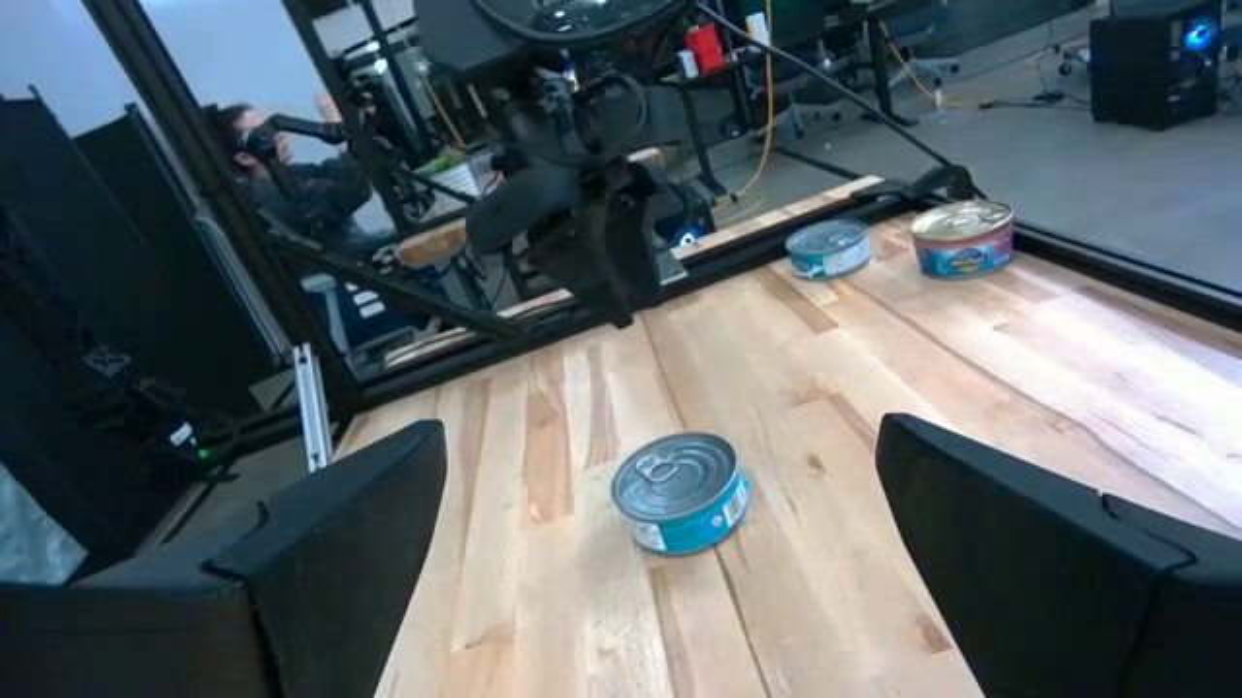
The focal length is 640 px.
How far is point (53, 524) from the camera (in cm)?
218.6
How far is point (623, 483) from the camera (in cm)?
42.4
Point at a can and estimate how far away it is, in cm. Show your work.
Pixel: (680, 483)
Edge pixels: (625, 522), (737, 466)
Span in pixels = √((737 − 625)² + (522 − 466)²) = 125 px
Real span ≈ 7.9 cm
Distance from the camera = focal length × real span / span in pixels = 640 × 7.9 / 125 = 40.4 cm
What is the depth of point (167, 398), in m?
0.779
